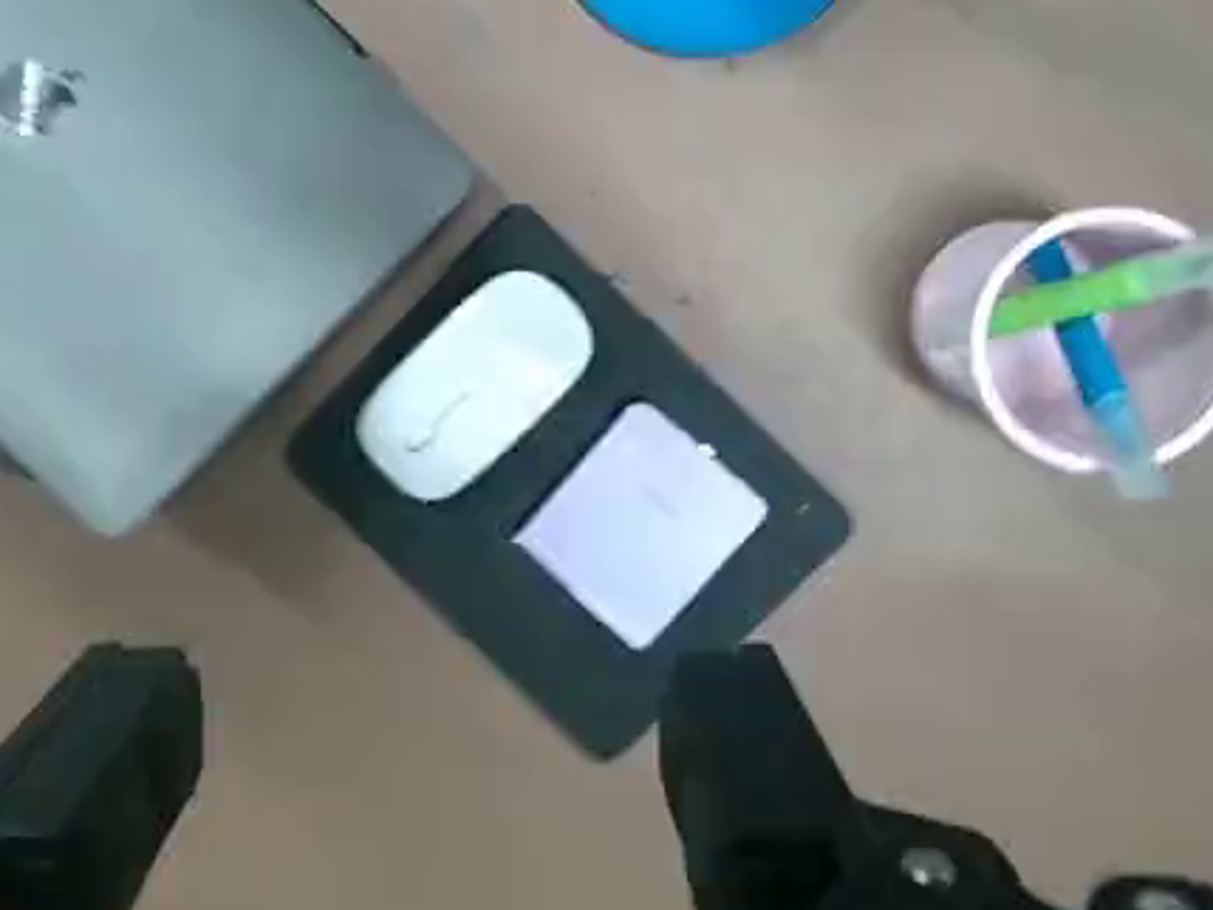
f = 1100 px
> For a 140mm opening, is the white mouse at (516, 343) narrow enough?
yes
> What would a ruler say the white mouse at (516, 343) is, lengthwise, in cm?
Probably 11.1cm.
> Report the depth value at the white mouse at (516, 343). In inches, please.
Depth: 18.2in.
